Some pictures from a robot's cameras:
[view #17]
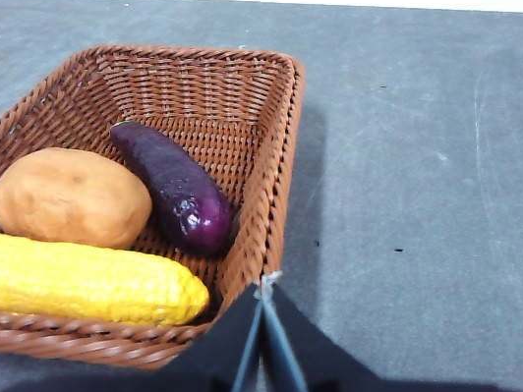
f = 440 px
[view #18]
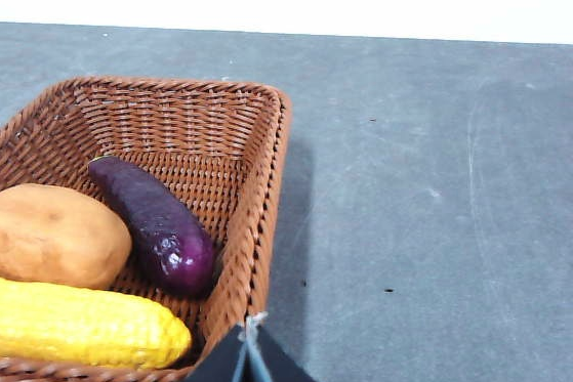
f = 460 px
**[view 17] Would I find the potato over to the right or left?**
Left

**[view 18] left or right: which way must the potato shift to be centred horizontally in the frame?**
Right

